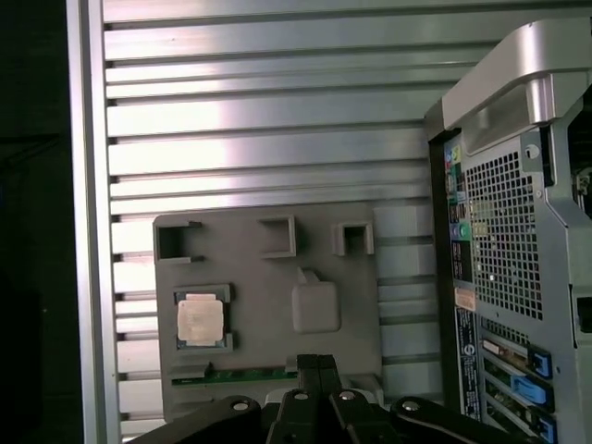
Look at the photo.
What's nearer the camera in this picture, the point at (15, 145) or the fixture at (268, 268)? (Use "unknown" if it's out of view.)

The fixture at (268, 268).

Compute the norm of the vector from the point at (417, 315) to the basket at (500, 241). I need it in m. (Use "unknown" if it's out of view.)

unknown

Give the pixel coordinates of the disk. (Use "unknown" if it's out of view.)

unknown

